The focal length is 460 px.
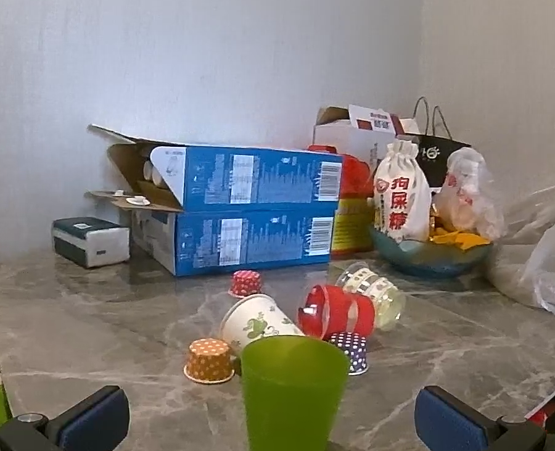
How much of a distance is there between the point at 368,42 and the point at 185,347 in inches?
39.55

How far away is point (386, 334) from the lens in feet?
1.807

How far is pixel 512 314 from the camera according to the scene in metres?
0.649

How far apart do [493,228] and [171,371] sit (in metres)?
0.627

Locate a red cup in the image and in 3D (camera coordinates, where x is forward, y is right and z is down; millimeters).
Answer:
(336, 311), at (478, 62, 90)

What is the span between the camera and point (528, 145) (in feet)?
3.447

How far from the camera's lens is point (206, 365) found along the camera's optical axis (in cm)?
41.1

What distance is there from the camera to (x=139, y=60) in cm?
85.2

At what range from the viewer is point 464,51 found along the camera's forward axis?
3.854ft

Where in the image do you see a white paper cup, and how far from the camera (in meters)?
[256, 323], 0.421 meters

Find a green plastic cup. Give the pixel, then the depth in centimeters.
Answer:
[293,403], 27.6 centimeters

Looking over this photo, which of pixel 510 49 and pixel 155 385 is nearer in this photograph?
pixel 155 385

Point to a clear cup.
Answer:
(376,287)

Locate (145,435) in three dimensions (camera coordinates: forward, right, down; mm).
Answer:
(321, -103, 161)

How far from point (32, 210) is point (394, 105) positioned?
3.239ft

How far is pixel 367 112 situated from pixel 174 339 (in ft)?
2.587

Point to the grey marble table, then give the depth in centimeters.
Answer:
(98,335), 48.6 centimeters

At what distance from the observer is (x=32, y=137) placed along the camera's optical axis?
0.761m

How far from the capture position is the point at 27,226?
0.782 metres

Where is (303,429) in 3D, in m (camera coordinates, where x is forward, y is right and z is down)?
(0.284, 0.017, 0.134)

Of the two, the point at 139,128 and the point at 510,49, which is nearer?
the point at 139,128

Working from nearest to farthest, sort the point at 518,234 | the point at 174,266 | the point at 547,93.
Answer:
1. the point at 174,266
2. the point at 518,234
3. the point at 547,93
